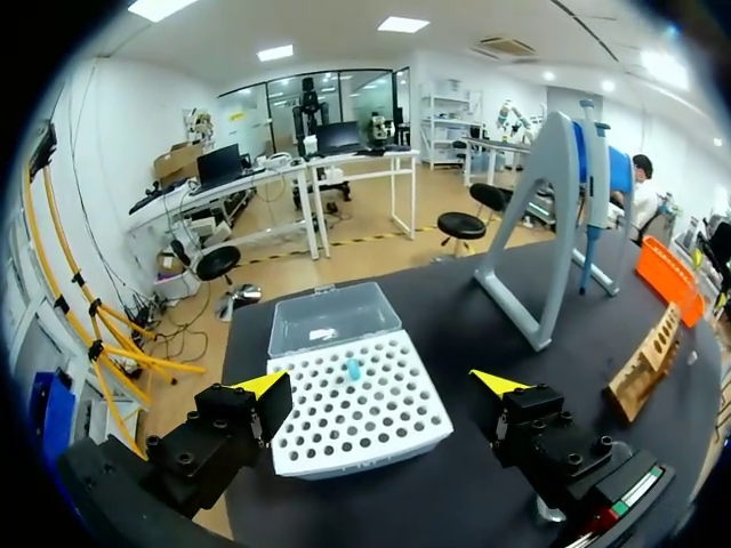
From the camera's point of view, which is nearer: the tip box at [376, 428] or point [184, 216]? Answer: the tip box at [376, 428]
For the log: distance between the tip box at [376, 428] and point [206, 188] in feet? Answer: about 5.8 feet
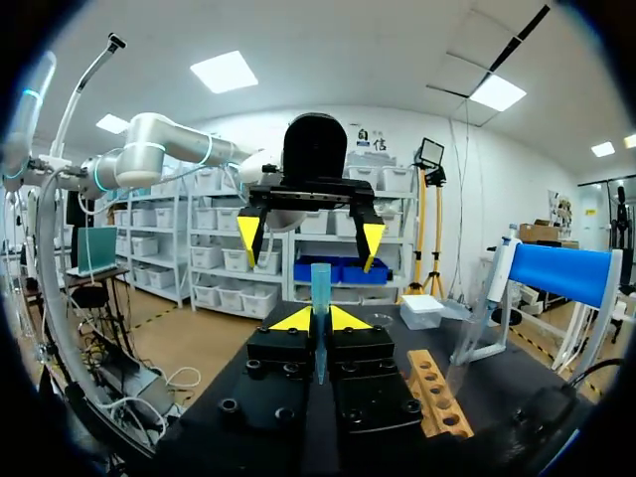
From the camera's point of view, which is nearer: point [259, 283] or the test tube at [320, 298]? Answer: the test tube at [320, 298]
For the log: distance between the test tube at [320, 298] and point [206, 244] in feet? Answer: about 9.2 feet
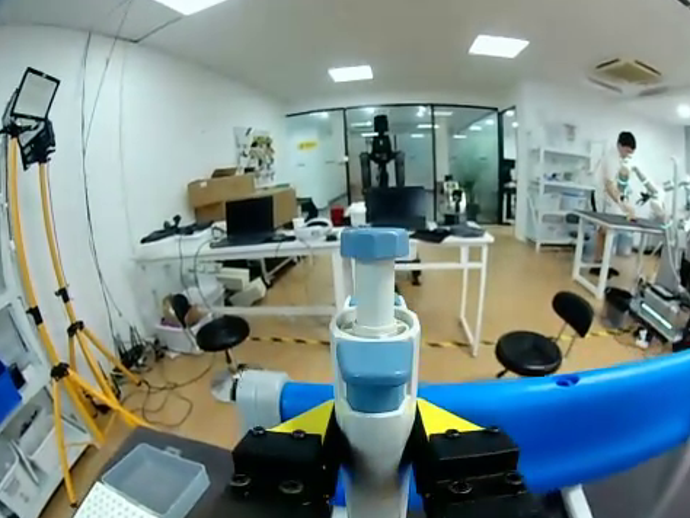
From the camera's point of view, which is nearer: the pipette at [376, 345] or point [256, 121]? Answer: the pipette at [376, 345]
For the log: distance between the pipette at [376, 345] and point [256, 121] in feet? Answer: about 16.2 feet
